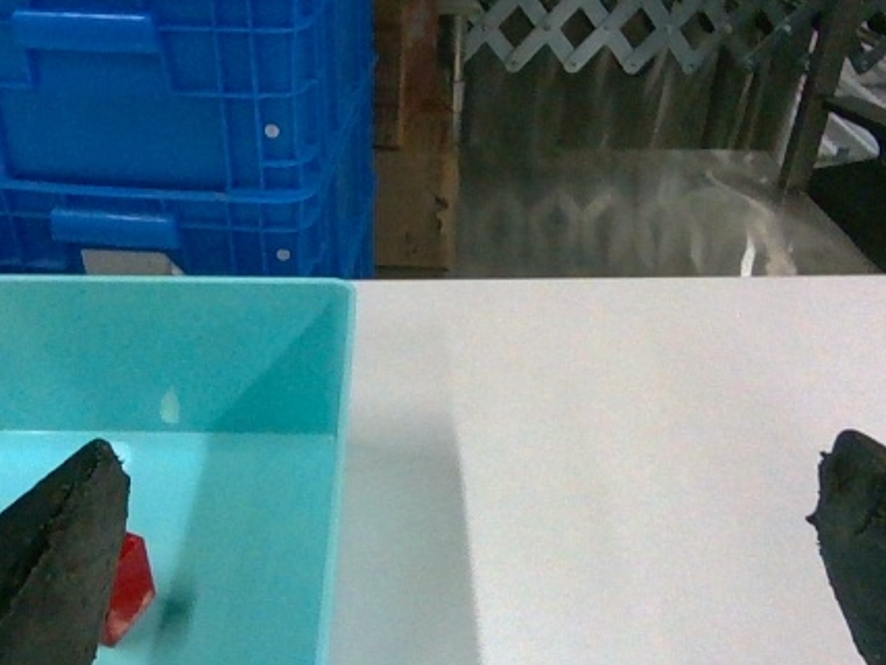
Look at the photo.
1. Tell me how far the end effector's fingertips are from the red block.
0.31 m.
